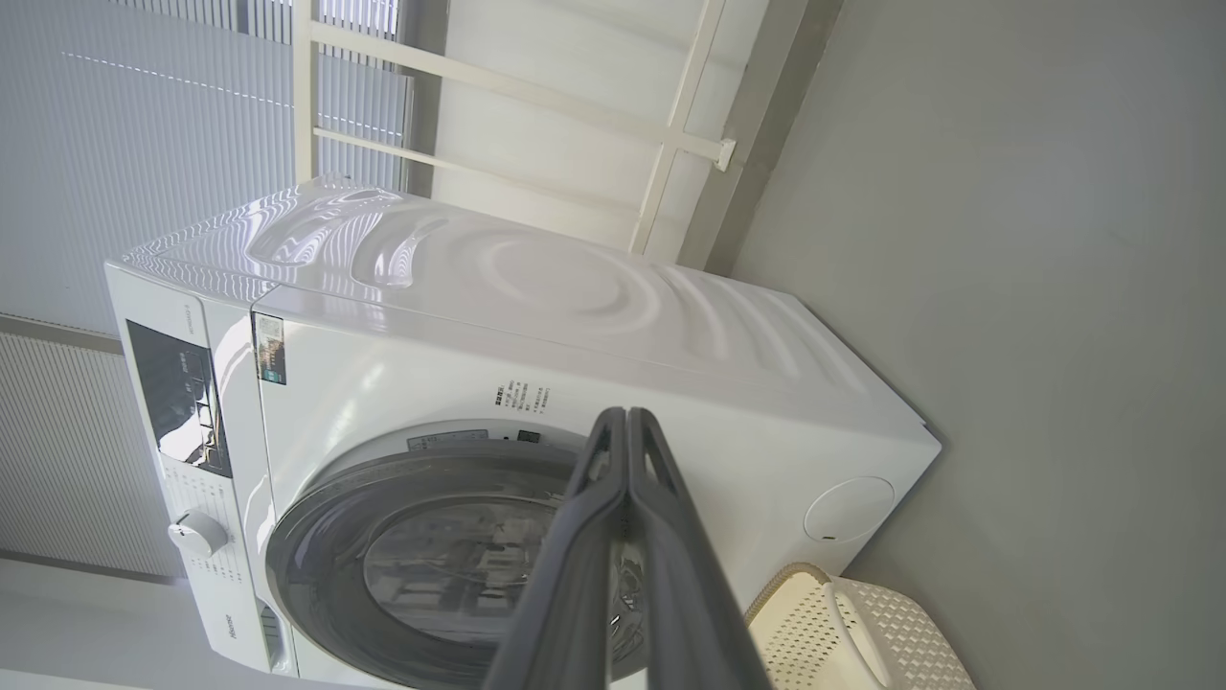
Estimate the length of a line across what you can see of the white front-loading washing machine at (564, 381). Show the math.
Real size ~ 75.6 cm
Opposite edges: (166, 504), (805, 308)
Size in pixels = sqrt((805 - 166)**2 + (504 - 308)**2) = 668 px
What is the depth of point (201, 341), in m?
0.35
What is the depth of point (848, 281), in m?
0.67
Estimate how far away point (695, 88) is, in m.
0.89
